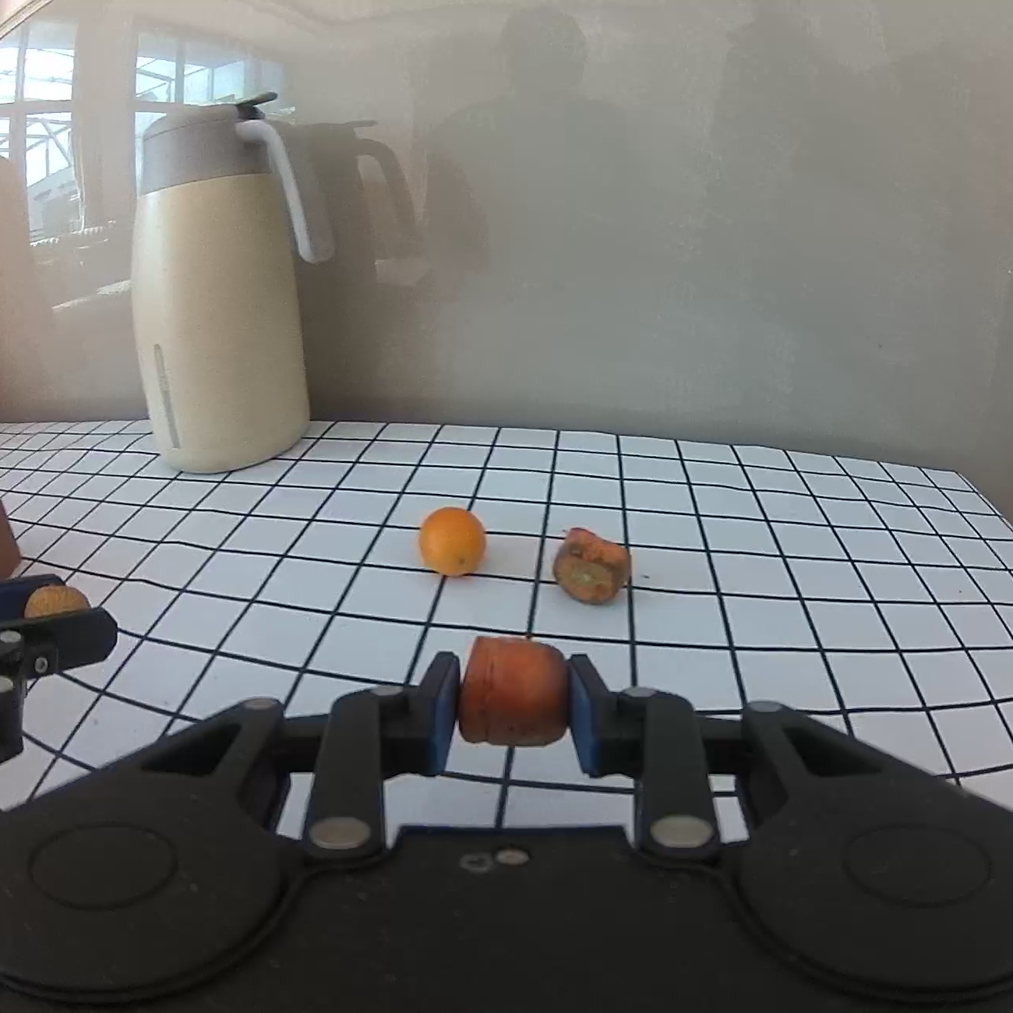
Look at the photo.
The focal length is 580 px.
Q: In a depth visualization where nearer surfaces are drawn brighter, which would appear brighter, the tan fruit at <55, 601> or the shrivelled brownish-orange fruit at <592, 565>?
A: the tan fruit
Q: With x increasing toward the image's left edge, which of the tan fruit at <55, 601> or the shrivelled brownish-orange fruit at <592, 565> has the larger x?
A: the tan fruit
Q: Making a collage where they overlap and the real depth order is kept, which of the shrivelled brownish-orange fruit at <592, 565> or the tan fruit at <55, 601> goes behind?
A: the shrivelled brownish-orange fruit
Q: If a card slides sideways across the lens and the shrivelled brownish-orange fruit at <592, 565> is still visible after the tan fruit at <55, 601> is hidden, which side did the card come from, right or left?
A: left
